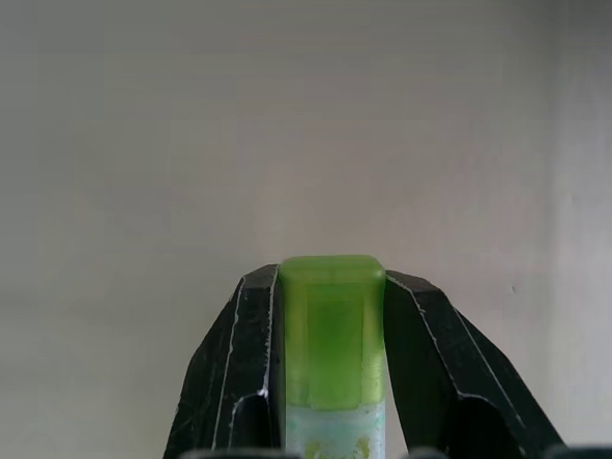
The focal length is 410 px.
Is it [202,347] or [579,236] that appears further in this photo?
[579,236]

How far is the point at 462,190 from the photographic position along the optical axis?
0.119 meters

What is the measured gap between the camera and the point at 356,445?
9.9 centimetres

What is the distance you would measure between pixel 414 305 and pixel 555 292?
0.237ft

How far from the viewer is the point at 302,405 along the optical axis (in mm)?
96

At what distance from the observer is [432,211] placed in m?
0.119

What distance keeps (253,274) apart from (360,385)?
3.7cm

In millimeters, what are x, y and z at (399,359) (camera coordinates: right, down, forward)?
(20, 27, 86)

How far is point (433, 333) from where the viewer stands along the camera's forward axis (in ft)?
0.226

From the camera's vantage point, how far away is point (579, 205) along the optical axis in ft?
0.401

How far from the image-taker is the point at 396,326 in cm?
8.8

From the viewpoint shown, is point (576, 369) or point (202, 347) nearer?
point (202, 347)

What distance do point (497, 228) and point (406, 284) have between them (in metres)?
0.051

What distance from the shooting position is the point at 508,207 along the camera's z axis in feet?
0.396

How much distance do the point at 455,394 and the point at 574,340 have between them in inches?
3.52

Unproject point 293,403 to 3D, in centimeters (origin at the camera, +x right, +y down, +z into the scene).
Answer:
(-0.3, 4.1, 9.6)

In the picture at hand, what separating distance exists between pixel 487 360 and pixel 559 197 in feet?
0.260

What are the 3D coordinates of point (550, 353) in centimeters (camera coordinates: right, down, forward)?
(7.5, 3.8, 12.5)

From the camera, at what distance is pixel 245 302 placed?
0.256 ft

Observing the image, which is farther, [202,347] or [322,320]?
[322,320]

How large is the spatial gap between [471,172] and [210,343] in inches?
3.52
